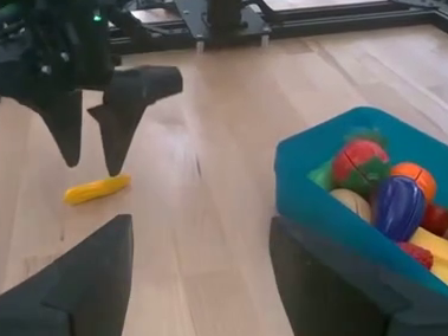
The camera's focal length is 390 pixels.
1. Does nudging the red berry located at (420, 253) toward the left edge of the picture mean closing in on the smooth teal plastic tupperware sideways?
yes
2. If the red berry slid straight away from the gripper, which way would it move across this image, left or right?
right
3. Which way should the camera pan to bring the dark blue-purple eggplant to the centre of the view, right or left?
right
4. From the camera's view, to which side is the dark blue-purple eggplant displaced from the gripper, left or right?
right
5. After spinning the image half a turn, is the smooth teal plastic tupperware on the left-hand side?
yes
